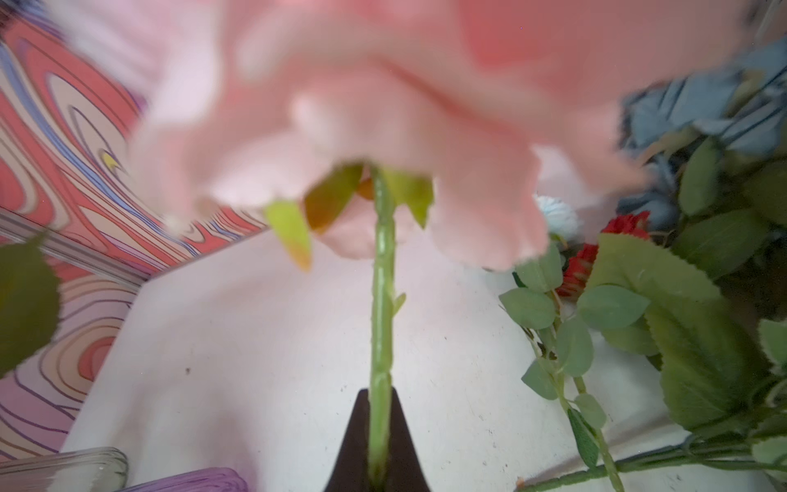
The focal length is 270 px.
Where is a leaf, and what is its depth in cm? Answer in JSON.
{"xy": [610, 306], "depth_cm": 19.9}
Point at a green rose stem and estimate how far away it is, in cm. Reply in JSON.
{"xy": [383, 367], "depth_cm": 6.7}
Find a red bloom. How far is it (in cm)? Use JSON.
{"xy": [627, 224], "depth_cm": 20.2}
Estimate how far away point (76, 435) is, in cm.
51.9
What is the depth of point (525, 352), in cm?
25.4
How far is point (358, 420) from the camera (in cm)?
6.8
